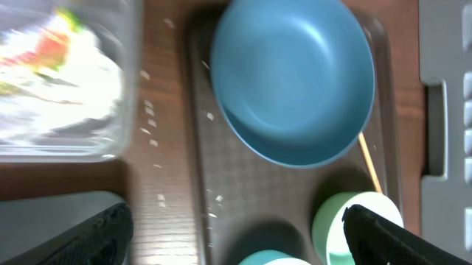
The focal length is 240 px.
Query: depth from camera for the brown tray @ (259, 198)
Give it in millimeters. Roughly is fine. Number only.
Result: 291
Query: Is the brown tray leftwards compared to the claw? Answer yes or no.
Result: No.
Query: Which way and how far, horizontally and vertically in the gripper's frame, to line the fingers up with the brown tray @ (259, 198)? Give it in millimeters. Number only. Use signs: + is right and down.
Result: (27, 127)
